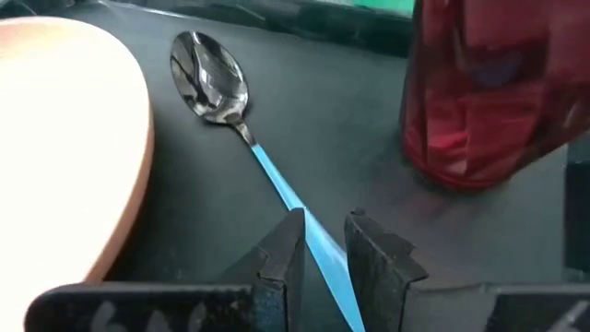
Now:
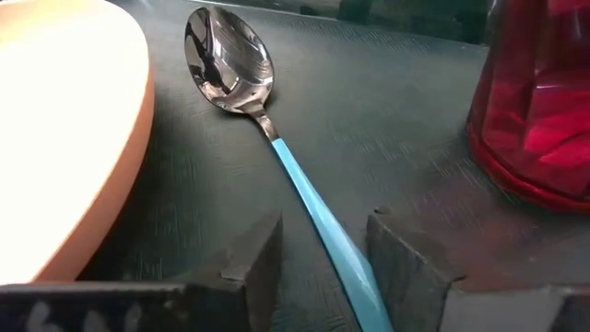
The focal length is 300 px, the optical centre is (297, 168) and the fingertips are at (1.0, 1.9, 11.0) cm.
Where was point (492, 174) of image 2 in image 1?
[416, 166]
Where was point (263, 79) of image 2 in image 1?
[240, 96]
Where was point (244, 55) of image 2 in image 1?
[226, 80]
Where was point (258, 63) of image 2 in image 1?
[236, 84]
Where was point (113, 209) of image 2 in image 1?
[134, 215]
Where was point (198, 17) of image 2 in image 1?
[185, 49]
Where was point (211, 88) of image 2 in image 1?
[201, 107]
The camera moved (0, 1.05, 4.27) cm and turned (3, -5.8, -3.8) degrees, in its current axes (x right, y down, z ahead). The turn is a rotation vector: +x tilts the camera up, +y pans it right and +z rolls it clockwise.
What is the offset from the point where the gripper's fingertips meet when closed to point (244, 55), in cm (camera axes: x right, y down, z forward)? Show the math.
Same point in image 1: (226, 80)
Lens distortion: small
Without the rotation = (226, 80) rotated by (-3, 5.8, 3.8) degrees = (263, 95)
Disparity in y = 95 - 55 = 40 px
Pixels from centre = 95 - 168 = -73 px
Depth = (focal length * move down - pixels from centre * move ahead) / disparity = (300 * 1.05 - (-73) * 4.27) / 40 = (315 - (-311.71)) / 40 = 626.71 / 40 = 15.7 cm
Right of the camera = (x - centre x) * depth / focal length = (244 - 297) * 15.7 / 300 = -2.8 cm
Down from the camera = (y - centre y) * depth / focal length = (55 - 168) * 15.7 / 300 = -5.9 cm
Offset = (right, down, depth) - fingertips = (-2.8, -5.9, 15.7) - (1.0, 1.9, 11.0) = (-3.8, -7.8, 4.7) cm
Would the fingertips close on that exact spot? no
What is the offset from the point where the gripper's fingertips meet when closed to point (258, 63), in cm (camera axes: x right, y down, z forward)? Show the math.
Same point in image 1: (236, 84)
Lens distortion: small
Without the rotation = (236, 84) rotated by (-3, 5.8, 3.8) degrees = (273, 99)
Disparity in y = 99 - 63 = 36 px
Pixels from centre = 99 - 168 = -69 px
Depth = (focal length * move down - pixels from centre * move ahead) / disparity = (300 * 1.05 - (-69) * 4.27) / 36 = (315 - (-294.63)) / 36 = 609.63 / 36 = 16.9 cm
Right of the camera = (x - centre x) * depth / focal length = (258 - 297) * 16.9 / 300 = -2.2 cm
Down from the camera = (y - centre y) * depth / focal length = (63 - 168) * 16.9 / 300 = -5.9 cm
Offset = (right, down, depth) - fingertips = (-2.2, -5.9, 16.9) - (1.0, 1.9, 11.0) = (-3.2, -7.8, 5.9) cm
Would the fingertips close on that exact spot? no
